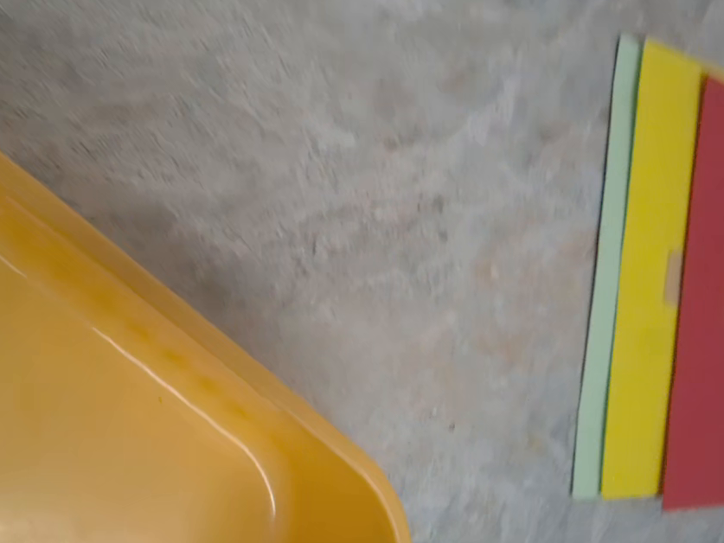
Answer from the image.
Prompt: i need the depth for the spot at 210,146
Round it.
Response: approximately 21 centimetres

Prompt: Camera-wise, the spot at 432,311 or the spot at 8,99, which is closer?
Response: the spot at 8,99

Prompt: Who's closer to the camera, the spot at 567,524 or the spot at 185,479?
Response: the spot at 185,479

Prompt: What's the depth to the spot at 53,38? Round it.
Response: approximately 18 centimetres

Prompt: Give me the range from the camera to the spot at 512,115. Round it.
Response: approximately 29 centimetres

